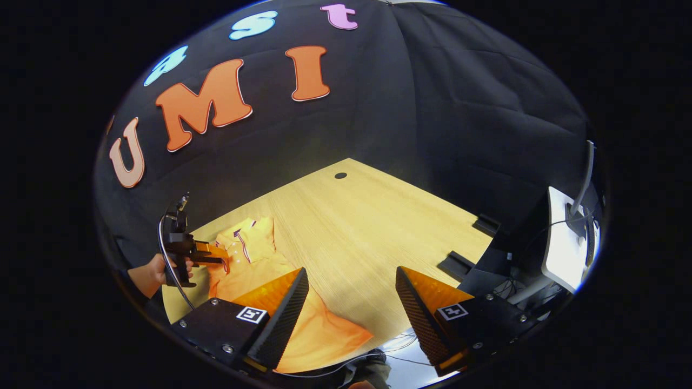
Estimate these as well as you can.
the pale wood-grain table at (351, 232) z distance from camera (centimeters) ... 44.0
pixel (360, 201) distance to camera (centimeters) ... 54.4
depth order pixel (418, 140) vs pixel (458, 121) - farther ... pixel (418, 140)
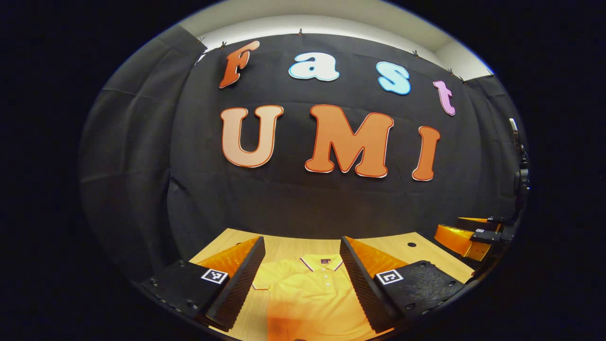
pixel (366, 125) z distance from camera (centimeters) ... 57.5
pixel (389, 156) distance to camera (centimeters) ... 58.8
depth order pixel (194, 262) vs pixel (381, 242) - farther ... pixel (381, 242)
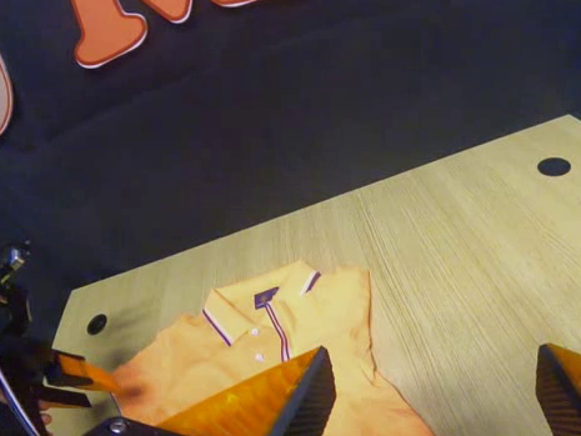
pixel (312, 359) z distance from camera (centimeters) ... 14.5
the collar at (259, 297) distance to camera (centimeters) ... 53.5
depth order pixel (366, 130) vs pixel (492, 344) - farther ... pixel (366, 130)
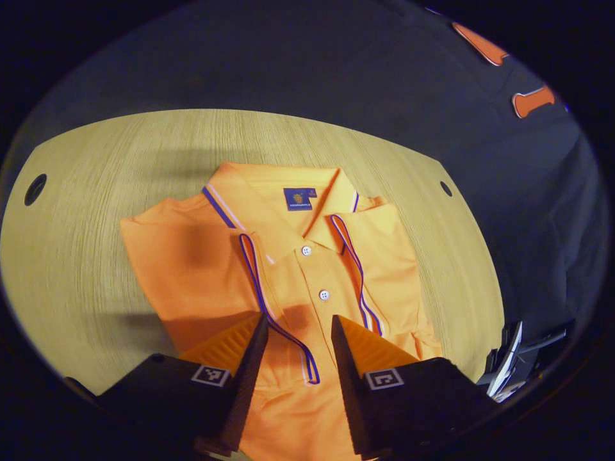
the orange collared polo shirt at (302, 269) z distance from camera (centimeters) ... 17.6
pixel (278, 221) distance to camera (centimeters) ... 18.7
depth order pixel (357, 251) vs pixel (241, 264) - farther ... pixel (357, 251)
